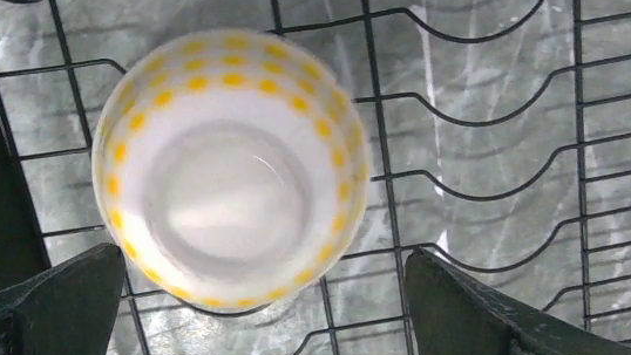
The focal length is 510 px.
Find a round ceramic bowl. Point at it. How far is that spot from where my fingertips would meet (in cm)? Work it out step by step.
Where the fingertips would meet: pixel (262, 254), depth ≈ 14.9 cm
Round ceramic bowl: pixel (231, 159), depth ≈ 16.5 cm
Forward = object depth - fingertip depth = 16.5 - 14.9 = 1.6 cm
Right of the fingertips ≈ -1.1 cm
Down from the fingertips ≈ -2.9 cm
Straight-line distance = √(forward² + right² + down²) = √(1.6² + (-1.1)² + (-2.9)²) = 3.5 cm
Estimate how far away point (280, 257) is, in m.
0.18
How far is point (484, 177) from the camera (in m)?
0.26
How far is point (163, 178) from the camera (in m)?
0.17
